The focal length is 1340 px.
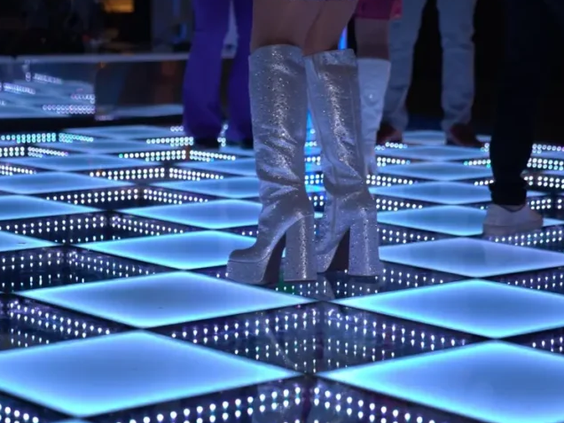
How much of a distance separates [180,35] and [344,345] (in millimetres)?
4501

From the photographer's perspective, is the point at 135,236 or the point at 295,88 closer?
the point at 295,88

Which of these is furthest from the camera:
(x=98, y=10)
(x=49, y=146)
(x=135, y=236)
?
(x=98, y=10)

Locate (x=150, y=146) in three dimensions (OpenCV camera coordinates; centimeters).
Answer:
(-50, -25, 508)

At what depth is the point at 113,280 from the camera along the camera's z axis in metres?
2.62

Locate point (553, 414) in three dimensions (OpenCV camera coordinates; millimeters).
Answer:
(363, 271, 1805)

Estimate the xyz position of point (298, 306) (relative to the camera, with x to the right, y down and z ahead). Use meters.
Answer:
(0.03, 0.17, 2.42)

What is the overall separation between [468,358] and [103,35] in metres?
4.42

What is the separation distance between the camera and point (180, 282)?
2.60 meters

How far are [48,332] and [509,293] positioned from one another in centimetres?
89

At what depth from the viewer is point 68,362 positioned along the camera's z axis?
79.4 inches

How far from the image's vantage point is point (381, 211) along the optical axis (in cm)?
356

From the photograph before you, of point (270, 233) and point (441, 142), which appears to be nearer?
point (270, 233)

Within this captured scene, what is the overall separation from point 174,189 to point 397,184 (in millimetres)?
684

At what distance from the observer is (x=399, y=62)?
533cm

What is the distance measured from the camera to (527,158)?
10.8ft

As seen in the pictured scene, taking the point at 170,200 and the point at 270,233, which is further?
the point at 170,200

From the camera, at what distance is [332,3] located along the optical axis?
8.61 ft

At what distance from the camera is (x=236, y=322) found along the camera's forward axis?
228cm

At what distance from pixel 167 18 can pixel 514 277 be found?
397cm

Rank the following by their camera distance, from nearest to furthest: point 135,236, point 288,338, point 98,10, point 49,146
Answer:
point 288,338 → point 135,236 → point 49,146 → point 98,10

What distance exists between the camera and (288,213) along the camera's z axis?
2.55 meters

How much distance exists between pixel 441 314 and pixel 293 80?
1.75 feet
